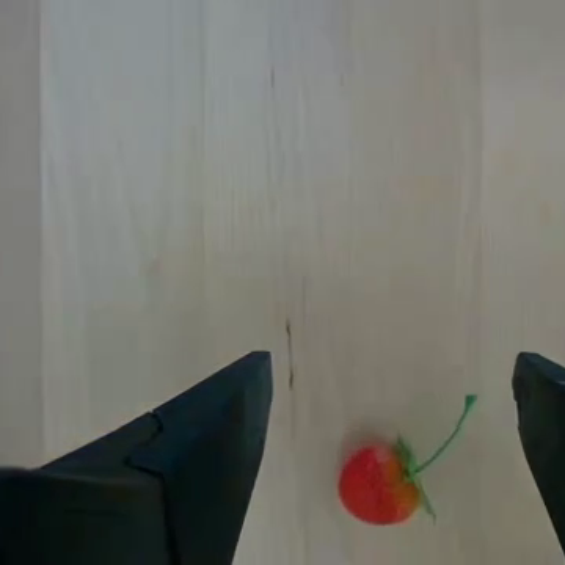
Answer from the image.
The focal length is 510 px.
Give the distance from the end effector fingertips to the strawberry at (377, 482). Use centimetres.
7.2 cm.

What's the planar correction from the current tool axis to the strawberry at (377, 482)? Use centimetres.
Right: 0.1 cm and down: 6.2 cm.

